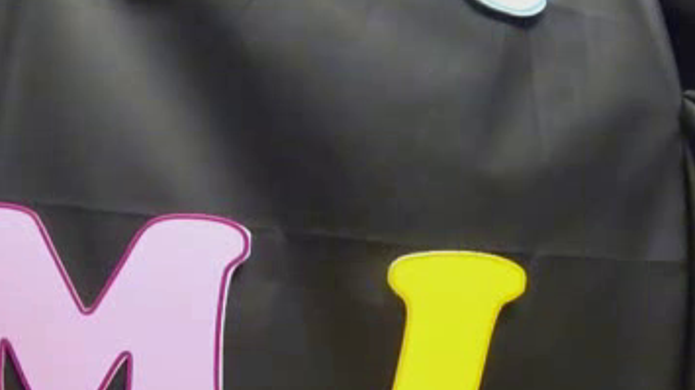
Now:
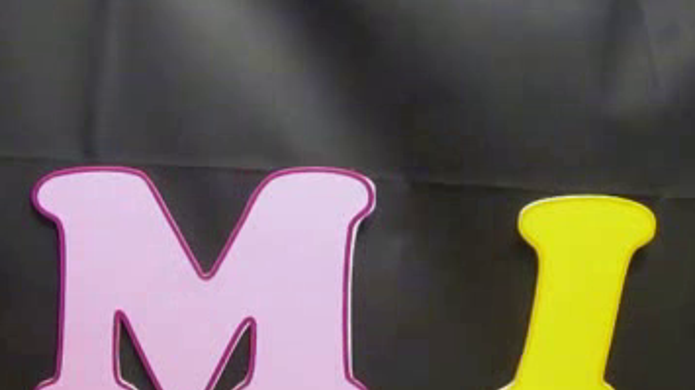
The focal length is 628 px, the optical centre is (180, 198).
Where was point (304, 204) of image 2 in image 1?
[182, 249]
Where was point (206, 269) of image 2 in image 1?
[87, 305]
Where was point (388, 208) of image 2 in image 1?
[263, 256]
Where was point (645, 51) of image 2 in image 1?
[531, 112]
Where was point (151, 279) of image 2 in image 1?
[36, 311]
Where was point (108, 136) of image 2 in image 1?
[3, 173]
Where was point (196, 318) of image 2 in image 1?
[76, 350]
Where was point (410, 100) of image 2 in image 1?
[290, 153]
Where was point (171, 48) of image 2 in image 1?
[68, 92]
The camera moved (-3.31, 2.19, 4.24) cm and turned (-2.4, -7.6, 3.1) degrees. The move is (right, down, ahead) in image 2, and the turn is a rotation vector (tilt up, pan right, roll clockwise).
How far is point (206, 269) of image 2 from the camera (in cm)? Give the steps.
Same point in image 1: (87, 305)
Lens distortion: too large to triangulate
Estimated depth ≈ 63.4 cm
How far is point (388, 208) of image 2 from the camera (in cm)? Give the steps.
Same point in image 1: (263, 256)
Lens distortion: too large to triangulate
Estimated depth ≈ 62.2 cm
